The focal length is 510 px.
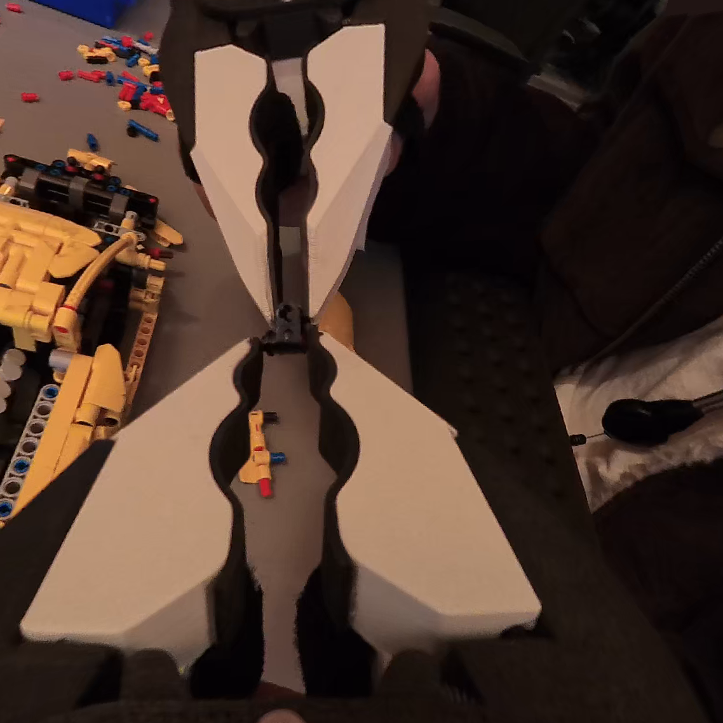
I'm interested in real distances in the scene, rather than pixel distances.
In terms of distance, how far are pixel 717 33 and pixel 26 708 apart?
394 mm

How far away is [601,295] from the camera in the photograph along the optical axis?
35.3 centimetres

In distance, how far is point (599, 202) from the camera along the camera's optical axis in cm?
35.6

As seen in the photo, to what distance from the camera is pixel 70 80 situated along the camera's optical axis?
15.11 inches

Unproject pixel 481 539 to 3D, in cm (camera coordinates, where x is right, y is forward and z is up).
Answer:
(1.7, 7.7, -2.7)

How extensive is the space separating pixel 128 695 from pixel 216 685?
16.2 cm

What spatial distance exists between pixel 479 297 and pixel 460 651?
340 millimetres

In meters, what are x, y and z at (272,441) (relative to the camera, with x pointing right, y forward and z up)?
(-0.049, 0.263, -0.044)

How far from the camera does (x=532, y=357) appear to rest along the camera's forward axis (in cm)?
36.6

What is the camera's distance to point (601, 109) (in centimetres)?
40.0

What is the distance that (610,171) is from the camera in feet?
1.151

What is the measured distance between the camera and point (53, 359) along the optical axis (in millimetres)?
189

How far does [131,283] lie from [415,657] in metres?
0.251

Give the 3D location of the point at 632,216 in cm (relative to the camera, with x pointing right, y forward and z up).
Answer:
(15.8, 33.8, 8.4)

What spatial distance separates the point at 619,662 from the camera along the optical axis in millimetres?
63

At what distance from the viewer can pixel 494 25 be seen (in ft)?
3.895
